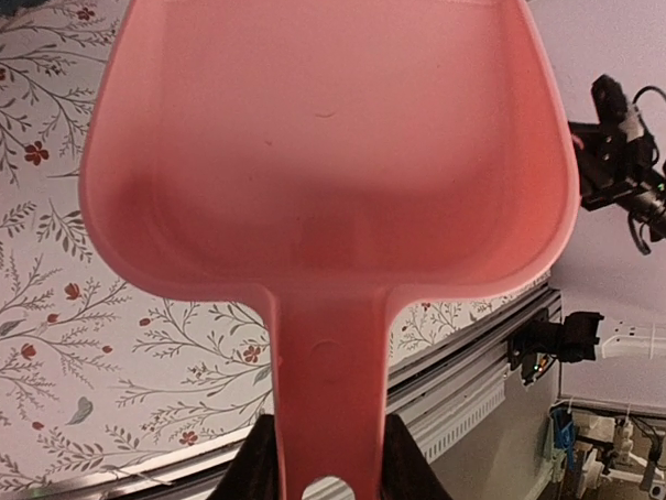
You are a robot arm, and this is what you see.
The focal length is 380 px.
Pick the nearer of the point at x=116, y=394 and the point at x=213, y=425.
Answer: the point at x=116, y=394
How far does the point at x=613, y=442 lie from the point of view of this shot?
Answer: 0.82 metres
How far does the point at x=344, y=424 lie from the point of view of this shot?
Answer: 0.08 metres
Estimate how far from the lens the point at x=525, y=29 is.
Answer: 0.10 metres
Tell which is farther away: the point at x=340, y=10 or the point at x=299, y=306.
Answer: the point at x=340, y=10
